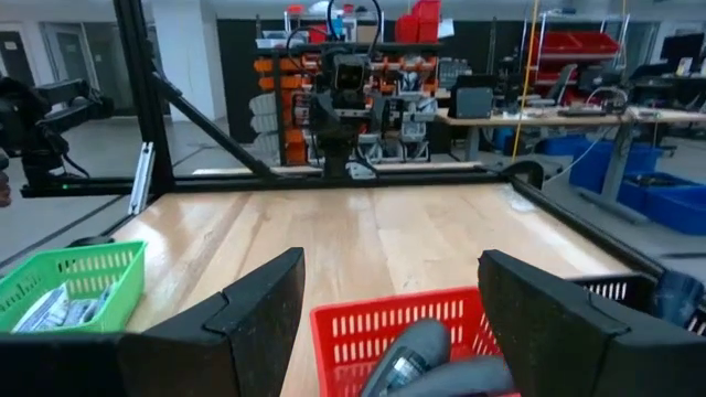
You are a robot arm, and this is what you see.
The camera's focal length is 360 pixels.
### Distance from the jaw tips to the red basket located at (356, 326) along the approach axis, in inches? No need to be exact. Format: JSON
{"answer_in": 6}

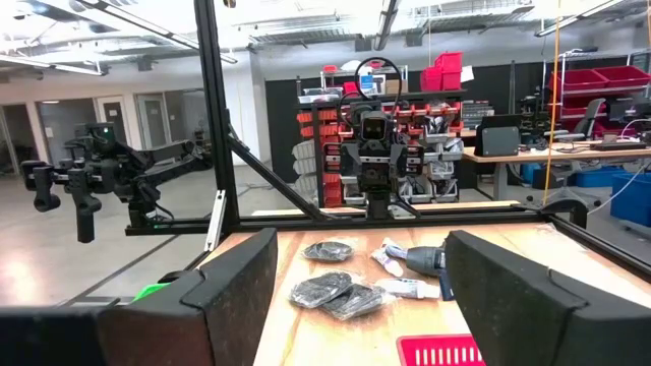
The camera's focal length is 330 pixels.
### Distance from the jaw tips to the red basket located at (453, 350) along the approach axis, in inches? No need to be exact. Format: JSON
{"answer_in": 5}

